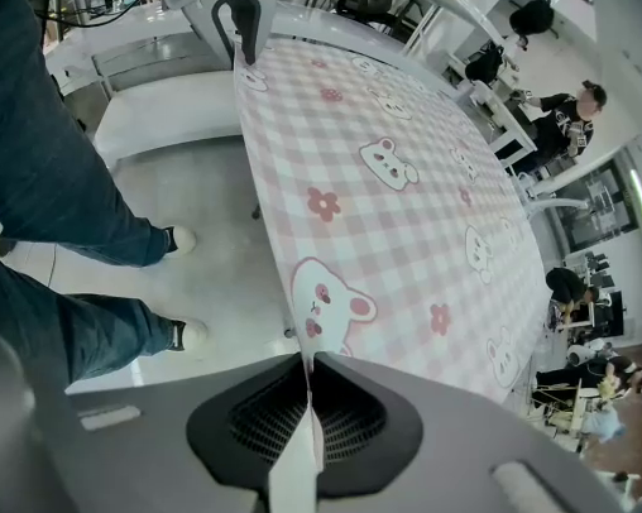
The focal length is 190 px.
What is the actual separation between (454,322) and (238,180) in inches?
38.20

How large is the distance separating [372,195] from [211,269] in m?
0.722

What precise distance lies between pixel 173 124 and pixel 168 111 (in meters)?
0.121

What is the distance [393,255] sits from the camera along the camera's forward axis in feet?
0.592

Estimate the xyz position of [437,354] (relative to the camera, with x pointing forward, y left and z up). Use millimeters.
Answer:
(164, -119, -99)

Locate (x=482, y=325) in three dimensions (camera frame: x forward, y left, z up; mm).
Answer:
(199, -211, -88)

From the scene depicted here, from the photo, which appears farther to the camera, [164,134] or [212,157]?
[212,157]

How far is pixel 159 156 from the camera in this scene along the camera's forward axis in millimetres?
750

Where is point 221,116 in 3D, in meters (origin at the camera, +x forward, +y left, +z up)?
(0.714, 0.456, 0.654)

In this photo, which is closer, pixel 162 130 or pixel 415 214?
pixel 415 214

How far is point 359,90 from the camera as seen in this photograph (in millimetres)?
269

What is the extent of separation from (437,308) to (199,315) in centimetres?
77.3

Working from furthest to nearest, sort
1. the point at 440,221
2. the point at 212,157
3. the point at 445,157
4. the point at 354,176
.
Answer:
the point at 212,157
the point at 445,157
the point at 440,221
the point at 354,176

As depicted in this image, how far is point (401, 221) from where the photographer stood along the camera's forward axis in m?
0.198

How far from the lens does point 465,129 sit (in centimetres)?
39.9

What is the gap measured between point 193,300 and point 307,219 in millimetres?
722

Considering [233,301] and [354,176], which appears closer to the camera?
[354,176]

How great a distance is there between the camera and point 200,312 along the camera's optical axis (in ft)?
2.123

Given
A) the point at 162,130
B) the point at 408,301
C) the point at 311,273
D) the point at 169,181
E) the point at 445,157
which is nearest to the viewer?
the point at 311,273

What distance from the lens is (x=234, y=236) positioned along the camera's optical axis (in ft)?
2.527

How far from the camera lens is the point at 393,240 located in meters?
0.186

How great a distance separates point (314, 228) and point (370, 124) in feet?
0.663

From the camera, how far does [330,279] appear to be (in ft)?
0.495
